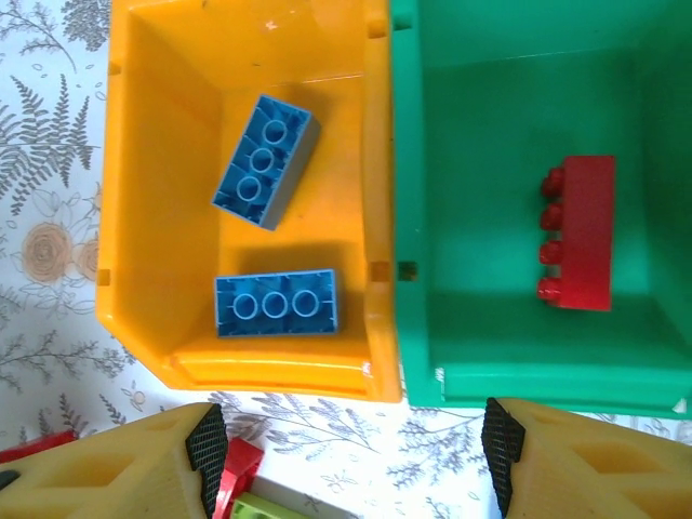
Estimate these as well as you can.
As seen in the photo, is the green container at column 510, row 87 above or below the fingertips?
above
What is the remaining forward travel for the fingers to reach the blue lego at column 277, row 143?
around 15 cm
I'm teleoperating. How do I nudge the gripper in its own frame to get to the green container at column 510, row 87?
right by 8 cm, up by 6 cm, forward by 16 cm
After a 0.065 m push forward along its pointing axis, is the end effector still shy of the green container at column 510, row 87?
yes
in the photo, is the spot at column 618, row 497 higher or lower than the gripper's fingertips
lower
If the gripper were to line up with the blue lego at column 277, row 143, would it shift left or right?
left
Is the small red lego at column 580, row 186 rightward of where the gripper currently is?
yes
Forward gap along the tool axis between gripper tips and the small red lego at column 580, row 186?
around 10 cm
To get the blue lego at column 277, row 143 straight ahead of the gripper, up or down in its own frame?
up
